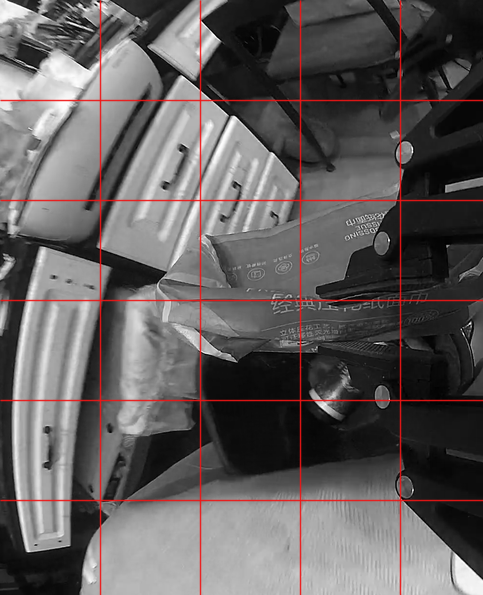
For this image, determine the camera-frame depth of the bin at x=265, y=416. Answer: 41.9cm
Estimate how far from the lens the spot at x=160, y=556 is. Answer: 13.2cm
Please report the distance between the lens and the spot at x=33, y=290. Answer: 41.5cm
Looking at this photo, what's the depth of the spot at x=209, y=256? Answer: 16.3cm
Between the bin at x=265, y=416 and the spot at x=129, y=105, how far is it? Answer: 58.3cm
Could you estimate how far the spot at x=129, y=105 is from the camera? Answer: 43.3cm
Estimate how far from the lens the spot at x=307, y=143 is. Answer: 82.8cm
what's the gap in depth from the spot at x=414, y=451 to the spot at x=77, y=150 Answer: 32.0cm
